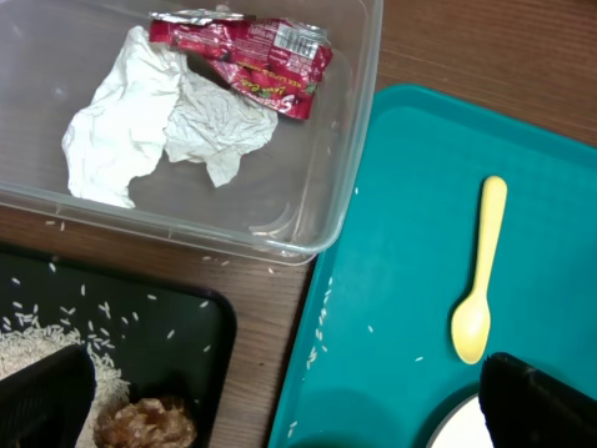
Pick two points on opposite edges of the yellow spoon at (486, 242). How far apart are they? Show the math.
True span ≈ 15.9 cm
Opposite edges: (463, 361), (500, 177)
Span in the image = √((500 − 463)² + (361 − 177)²) = 188 px
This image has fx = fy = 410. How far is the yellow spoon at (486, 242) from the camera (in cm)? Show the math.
Distance = focal length × true span / span in the image = 410 × 15.9 / 188 = 34.7 cm
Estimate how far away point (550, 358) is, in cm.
34.8
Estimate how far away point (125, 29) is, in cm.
32.8
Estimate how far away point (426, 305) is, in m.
0.337
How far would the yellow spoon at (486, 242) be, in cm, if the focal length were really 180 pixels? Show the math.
Distance = focal length × true span / span in the image = 180 × 15.9 / 188 = 15.2 cm
